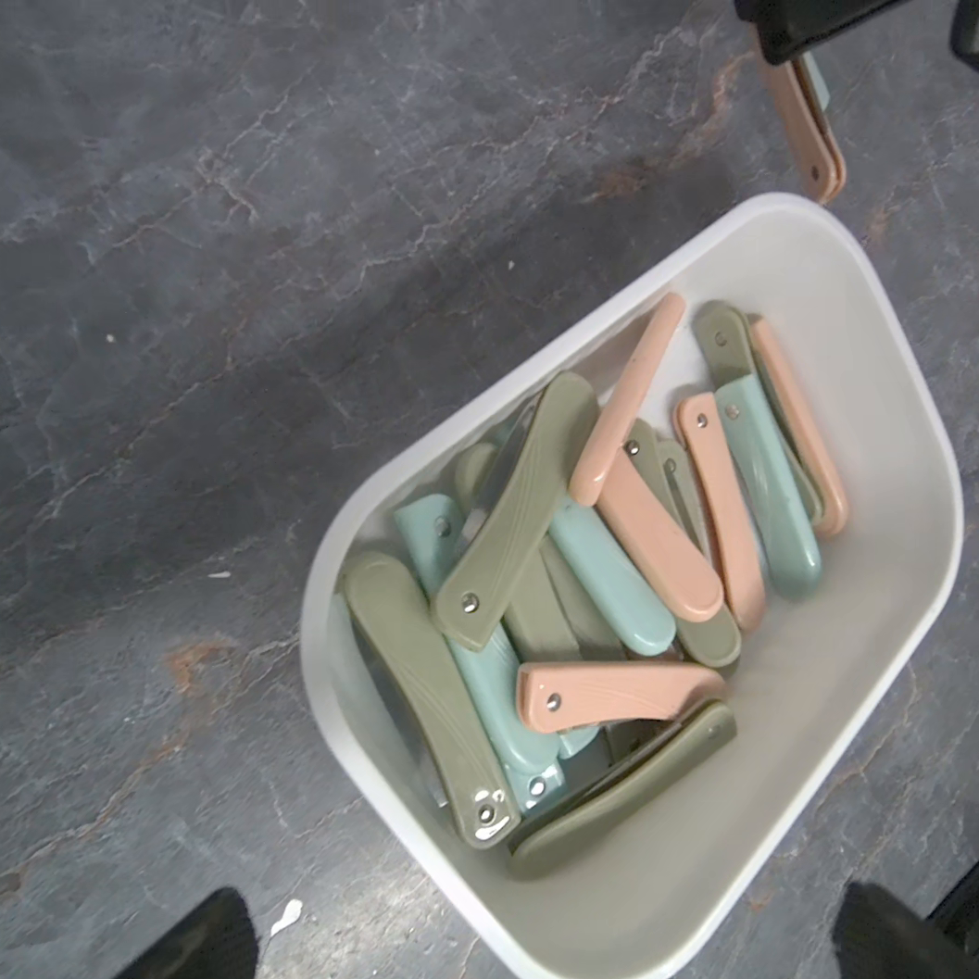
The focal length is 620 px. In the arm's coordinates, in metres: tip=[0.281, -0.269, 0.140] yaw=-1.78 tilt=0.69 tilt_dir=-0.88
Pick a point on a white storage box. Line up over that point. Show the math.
White storage box: at (882, 481)
Spot straight below the gripper: (418, 792)
Gap right in the picture ~ 0.214 m
Gap up in the picture ~ 0.093 m
Picture right, in the arm's axes = (cos(yaw), sin(yaw)) = (cos(-1.78), sin(-1.78)) = (-0.208, -0.978)
Picture up, in the arm's axes = (-sin(yaw), cos(yaw)) = (0.978, -0.208)
Move = gap right * picture right + gap up * picture up = 0.214 * (-0.208, -0.978) + 0.093 * (0.978, -0.208) = (0.046, -0.229) m
Target = tip + move = (0.281, -0.269) + (0.046, -0.229) = (0.327, -0.498) m
Length of the move = sqrt(0.046**2 + (-0.229)**2) = 0.234 m
Lined up to begin with (within 0.02 m)? 0.234 >= 0.02, so no
